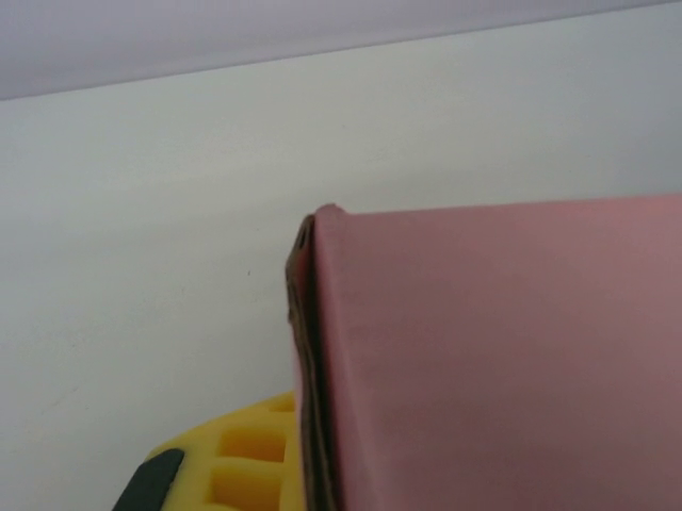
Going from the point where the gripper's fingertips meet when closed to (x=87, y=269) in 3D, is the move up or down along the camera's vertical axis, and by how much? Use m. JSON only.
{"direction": "up", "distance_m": 0.025}

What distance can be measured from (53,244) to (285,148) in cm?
18.1

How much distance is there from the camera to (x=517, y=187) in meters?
0.305

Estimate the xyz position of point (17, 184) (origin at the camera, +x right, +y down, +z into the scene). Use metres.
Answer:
(-0.250, -0.055, 0.323)

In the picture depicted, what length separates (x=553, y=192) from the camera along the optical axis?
30.2 cm

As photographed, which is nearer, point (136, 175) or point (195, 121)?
point (136, 175)

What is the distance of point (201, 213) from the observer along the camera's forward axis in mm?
298

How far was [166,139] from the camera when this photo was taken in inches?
13.83

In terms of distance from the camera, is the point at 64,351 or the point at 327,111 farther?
the point at 327,111

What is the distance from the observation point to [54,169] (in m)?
0.333

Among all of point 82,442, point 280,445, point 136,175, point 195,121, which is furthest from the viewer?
point 195,121

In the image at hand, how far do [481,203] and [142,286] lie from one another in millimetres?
234

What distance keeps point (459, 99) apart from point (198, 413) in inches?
12.91

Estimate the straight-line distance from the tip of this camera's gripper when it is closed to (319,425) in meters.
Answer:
0.020

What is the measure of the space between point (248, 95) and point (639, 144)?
334 millimetres

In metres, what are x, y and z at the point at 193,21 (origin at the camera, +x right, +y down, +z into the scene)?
(-0.141, -0.229, 0.406)

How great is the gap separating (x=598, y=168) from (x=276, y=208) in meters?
0.245

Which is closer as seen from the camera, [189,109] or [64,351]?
[64,351]

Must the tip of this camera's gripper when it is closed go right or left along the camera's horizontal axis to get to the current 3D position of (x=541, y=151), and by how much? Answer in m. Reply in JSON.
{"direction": "right", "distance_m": 0.160}

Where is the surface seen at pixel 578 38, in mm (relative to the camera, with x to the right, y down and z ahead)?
(251, -226, 432)

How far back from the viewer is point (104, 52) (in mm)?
405

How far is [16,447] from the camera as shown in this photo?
206mm

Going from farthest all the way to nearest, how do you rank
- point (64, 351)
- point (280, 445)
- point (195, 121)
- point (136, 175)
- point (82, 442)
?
point (195, 121) > point (136, 175) > point (64, 351) > point (82, 442) > point (280, 445)

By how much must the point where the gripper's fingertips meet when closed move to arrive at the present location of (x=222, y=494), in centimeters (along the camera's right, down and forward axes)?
(-1.8, -0.1, -3.5)

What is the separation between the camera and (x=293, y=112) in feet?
1.207

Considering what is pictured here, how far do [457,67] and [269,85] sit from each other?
0.184 meters

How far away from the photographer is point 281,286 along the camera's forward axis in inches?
10.17
